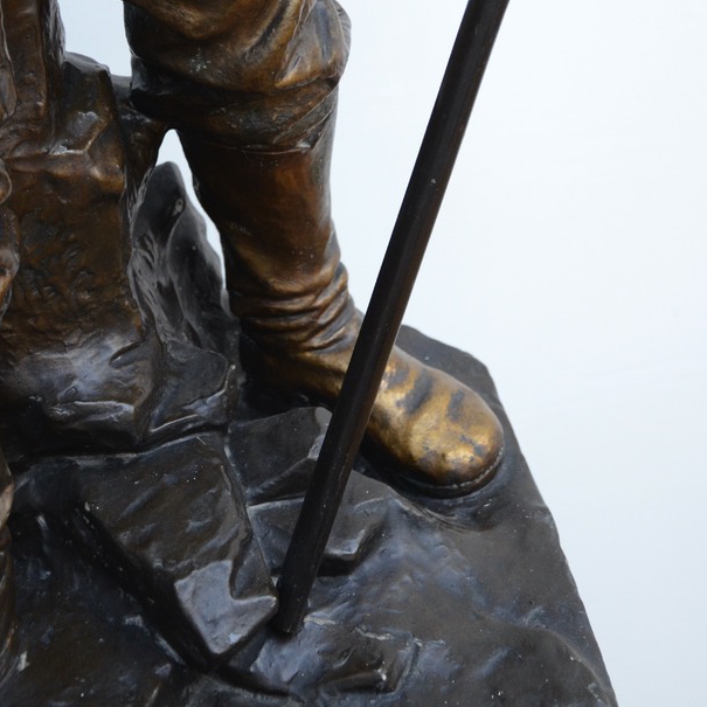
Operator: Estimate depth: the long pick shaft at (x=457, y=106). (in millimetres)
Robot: It's roughly 586 millimetres from the lens.
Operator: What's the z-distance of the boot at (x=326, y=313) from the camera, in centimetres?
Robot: Close to 69.7 centimetres.
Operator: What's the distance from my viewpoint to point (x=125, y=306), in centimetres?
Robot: Close to 67.0 centimetres.
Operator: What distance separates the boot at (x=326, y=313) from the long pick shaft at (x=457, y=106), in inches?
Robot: ~5.2 inches
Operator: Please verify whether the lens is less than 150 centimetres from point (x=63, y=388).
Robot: yes
